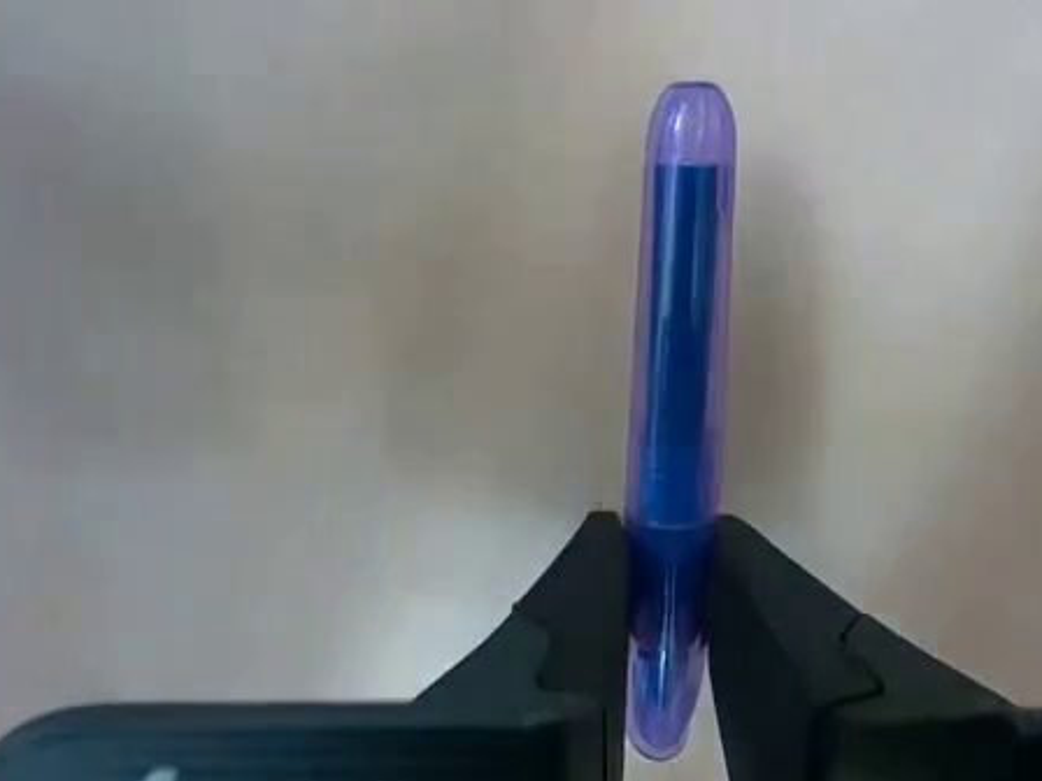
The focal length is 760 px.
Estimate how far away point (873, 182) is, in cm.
9.4
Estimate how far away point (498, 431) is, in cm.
10.4
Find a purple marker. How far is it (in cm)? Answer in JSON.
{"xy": [677, 326], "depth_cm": 8.4}
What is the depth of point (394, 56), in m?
0.089
